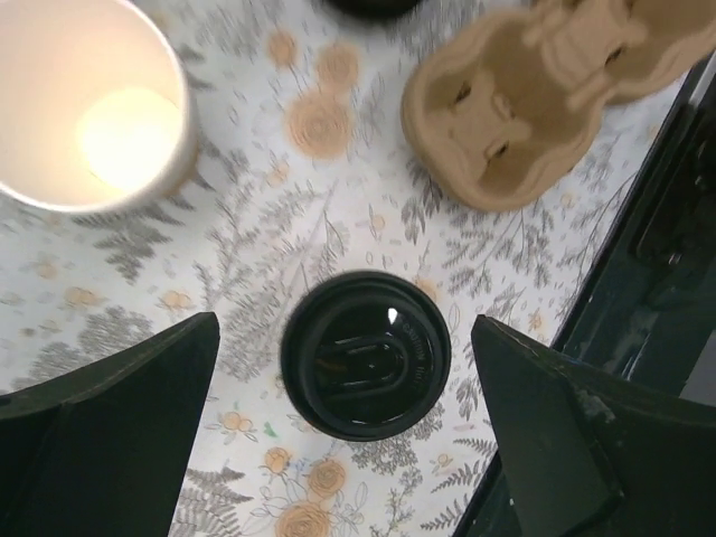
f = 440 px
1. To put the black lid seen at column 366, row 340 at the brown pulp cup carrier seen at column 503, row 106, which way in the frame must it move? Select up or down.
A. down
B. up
B.
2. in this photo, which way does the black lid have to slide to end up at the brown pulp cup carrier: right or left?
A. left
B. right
B.
